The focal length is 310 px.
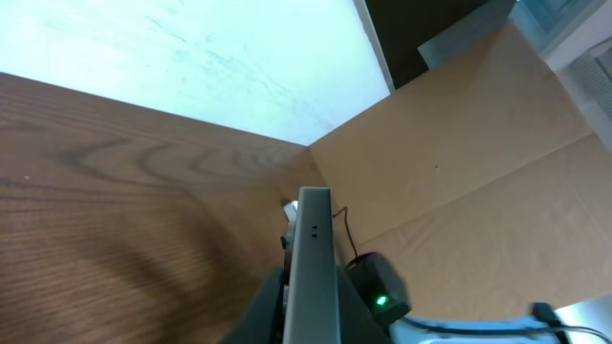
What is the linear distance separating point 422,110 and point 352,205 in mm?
404

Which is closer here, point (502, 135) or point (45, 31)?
point (45, 31)

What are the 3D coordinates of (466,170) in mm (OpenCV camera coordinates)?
(492, -5, 967)

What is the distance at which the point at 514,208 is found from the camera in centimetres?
91.7

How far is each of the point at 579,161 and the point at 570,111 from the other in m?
0.140

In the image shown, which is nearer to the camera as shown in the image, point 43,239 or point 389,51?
point 43,239

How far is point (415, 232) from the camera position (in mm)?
1036

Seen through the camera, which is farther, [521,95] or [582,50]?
[582,50]

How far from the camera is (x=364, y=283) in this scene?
1.049ft

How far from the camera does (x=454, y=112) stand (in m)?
0.973

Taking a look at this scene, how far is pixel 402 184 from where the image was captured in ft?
3.437

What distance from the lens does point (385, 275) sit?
32.9 cm

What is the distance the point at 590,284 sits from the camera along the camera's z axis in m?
0.837

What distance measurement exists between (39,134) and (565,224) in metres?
1.159

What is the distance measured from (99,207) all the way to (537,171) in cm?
105.4

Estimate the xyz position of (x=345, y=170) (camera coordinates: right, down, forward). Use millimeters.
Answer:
(134, -6, 1133)

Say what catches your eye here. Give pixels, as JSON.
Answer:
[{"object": "phone", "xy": [314, 258]}]

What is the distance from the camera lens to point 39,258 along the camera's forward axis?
10.63 inches
